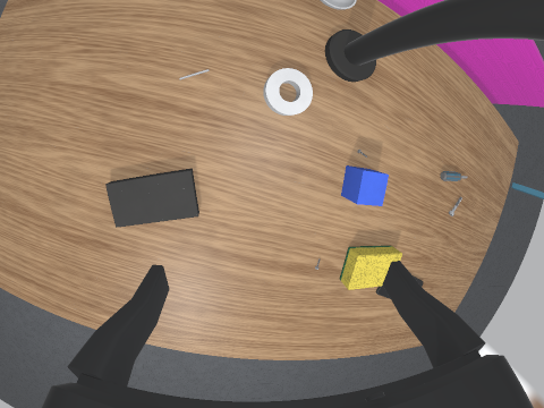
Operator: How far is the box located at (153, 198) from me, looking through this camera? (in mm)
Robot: about 321 mm
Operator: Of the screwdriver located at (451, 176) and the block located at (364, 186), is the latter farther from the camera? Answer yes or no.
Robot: no
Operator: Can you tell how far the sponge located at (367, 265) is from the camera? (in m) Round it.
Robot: about 0.42 m
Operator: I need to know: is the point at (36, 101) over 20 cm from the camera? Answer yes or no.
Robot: yes
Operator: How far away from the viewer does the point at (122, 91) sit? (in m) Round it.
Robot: about 0.28 m
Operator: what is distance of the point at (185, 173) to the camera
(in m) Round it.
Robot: about 0.32 m
